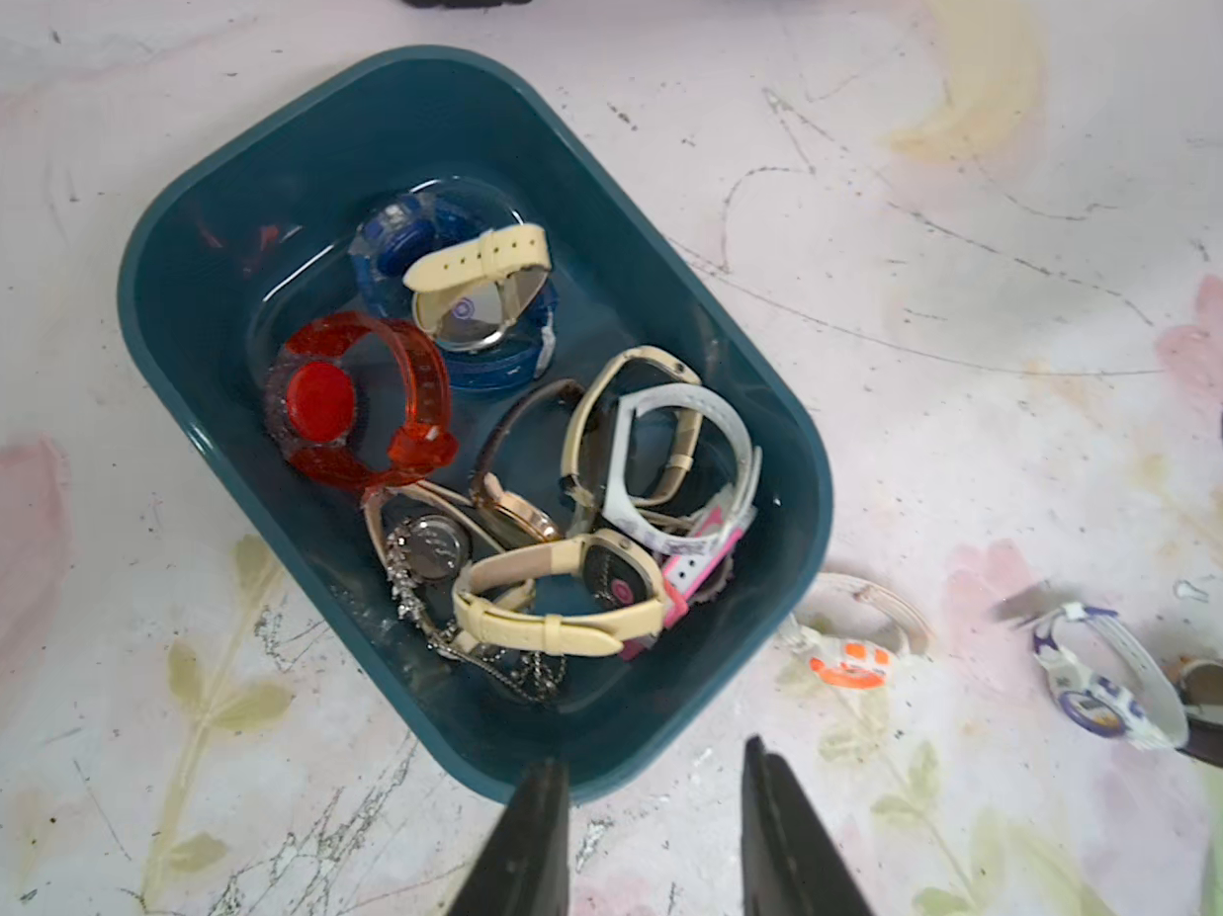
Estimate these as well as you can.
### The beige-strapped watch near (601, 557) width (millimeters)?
About 42 millimeters.

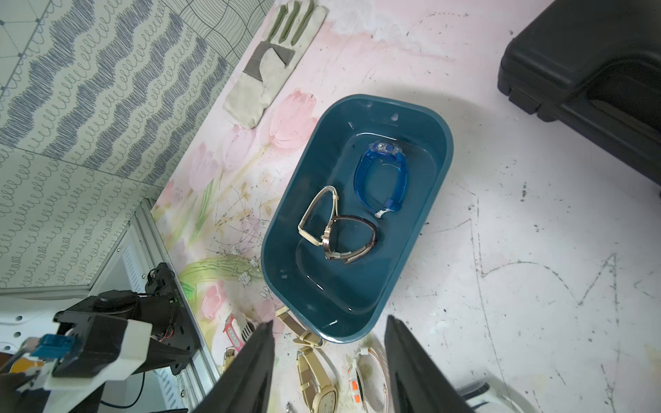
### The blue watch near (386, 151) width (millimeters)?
About 68 millimeters.

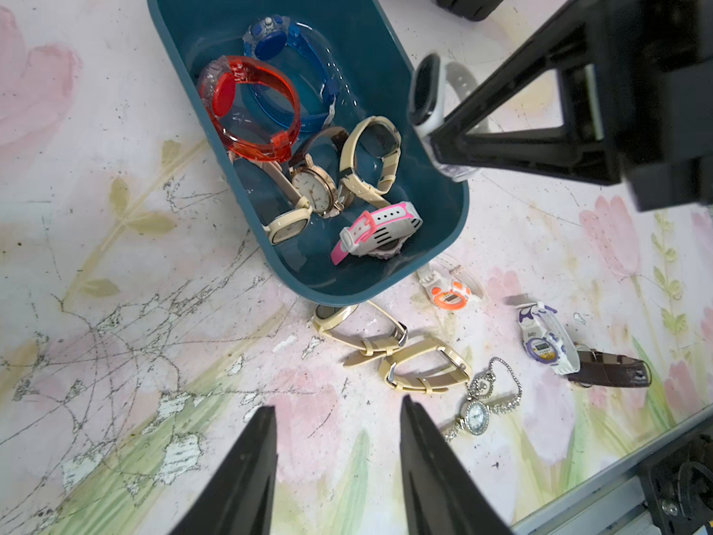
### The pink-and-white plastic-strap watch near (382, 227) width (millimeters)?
About 31 millimeters.

